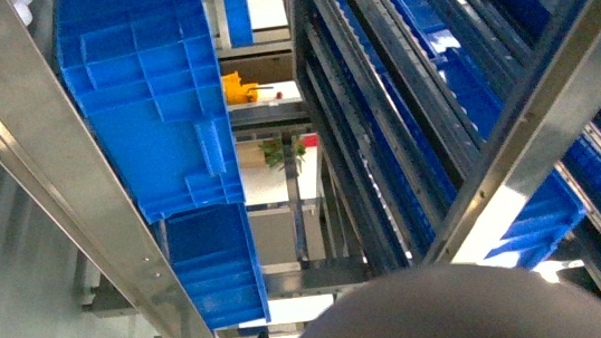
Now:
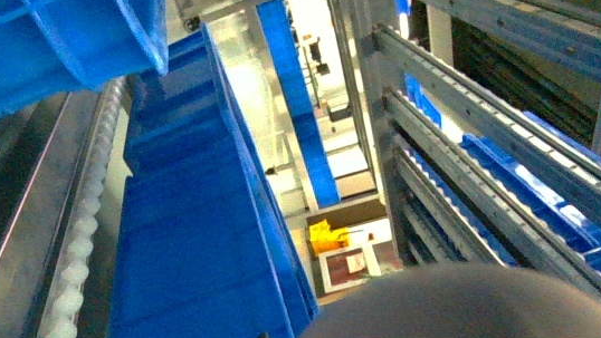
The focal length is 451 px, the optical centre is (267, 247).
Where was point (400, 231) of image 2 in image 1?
[301, 51]
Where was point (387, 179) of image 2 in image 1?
out of view
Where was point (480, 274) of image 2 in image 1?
on the gripper
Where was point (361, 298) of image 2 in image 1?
on the gripper
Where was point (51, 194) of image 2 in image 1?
out of view
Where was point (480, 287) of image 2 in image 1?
on the gripper
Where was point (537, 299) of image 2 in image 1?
on the gripper
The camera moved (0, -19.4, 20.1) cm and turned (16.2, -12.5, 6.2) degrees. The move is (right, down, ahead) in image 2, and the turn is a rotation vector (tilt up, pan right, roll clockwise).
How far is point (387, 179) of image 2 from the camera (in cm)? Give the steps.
Same point in image 1: out of view, so can't triangulate
Depth by eye ≈ 121.2 cm
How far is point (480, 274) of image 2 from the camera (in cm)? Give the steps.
Same point in image 1: it moves with the camera, so can't triangulate
Depth by eye ≈ 7.3 cm
